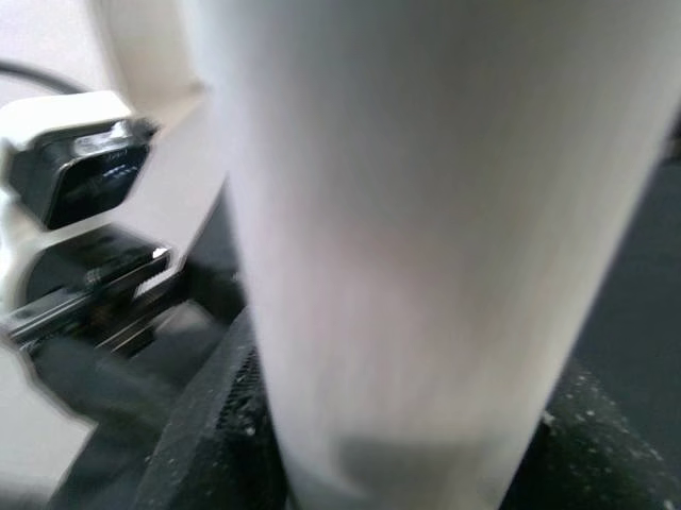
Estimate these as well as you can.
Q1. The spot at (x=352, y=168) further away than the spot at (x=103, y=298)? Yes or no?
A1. no

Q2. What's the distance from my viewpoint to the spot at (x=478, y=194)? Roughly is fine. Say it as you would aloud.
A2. two inches

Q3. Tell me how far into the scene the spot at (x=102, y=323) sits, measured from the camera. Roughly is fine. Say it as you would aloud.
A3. seven inches

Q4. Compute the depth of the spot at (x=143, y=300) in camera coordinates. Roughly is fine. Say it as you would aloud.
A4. seven inches

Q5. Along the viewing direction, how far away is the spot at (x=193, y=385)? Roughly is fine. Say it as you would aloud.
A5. three inches

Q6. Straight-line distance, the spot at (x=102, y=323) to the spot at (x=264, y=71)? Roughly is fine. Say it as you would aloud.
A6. six inches

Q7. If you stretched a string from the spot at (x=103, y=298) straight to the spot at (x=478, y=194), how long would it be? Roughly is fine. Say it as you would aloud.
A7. six inches

